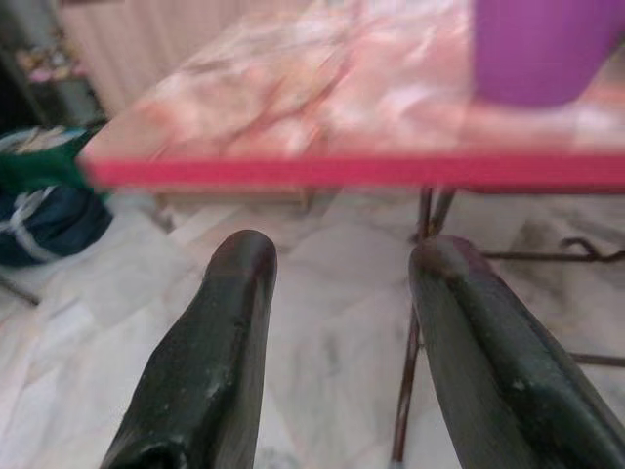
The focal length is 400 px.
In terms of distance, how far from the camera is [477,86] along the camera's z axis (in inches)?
7.74

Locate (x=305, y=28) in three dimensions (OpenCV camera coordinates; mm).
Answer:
(-8, -183, 354)

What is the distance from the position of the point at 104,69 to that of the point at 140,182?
1124 mm

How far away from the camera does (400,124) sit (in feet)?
0.620

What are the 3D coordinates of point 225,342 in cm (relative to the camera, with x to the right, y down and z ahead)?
(-1.4, 1.7, 6.2)

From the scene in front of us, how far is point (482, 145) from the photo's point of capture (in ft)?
0.548

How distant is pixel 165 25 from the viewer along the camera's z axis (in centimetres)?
99.4

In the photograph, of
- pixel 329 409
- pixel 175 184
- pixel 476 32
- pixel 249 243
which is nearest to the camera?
pixel 249 243

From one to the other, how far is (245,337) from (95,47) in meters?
1.274

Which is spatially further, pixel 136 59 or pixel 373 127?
pixel 136 59

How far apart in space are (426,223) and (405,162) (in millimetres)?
545

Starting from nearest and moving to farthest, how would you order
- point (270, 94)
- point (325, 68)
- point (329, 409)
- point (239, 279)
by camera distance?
point (239, 279)
point (270, 94)
point (325, 68)
point (329, 409)

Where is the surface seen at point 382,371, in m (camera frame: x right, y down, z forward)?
(0.151, 0.303, 0.876)

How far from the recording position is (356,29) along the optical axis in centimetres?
32.9

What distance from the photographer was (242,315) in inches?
2.66

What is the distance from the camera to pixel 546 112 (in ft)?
0.594

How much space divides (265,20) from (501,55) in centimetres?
30.0

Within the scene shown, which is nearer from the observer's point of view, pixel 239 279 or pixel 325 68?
pixel 239 279

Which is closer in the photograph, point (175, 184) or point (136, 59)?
point (175, 184)

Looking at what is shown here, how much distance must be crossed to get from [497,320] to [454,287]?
0.037ft

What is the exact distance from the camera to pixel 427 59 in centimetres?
25.3

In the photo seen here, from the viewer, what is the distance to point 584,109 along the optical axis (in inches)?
7.07

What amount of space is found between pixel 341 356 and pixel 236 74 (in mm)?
763
